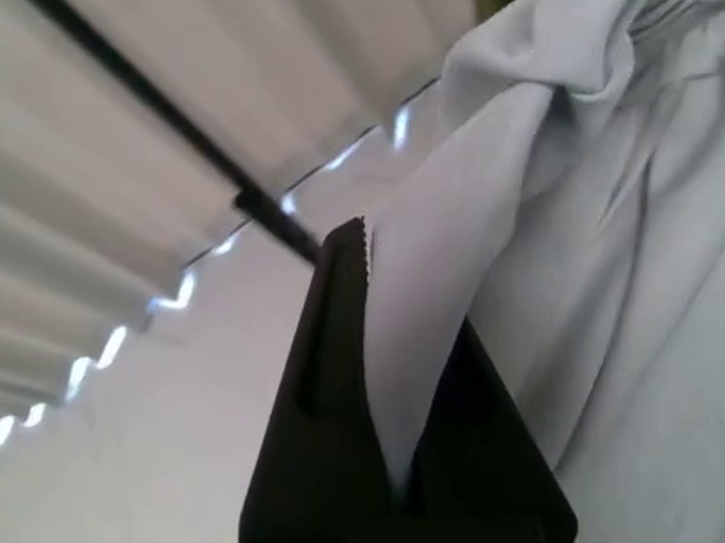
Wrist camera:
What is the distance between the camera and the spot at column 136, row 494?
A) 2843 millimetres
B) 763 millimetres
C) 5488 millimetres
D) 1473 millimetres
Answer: D
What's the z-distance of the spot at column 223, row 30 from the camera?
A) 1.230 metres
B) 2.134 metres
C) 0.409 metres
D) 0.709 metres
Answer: A
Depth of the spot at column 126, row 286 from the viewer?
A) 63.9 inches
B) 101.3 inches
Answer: A
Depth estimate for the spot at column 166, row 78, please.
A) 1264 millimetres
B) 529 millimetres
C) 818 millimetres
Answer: A
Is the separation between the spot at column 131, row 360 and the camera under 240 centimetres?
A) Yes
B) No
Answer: A
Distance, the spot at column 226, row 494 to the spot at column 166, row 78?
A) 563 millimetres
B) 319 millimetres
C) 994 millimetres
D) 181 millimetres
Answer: C
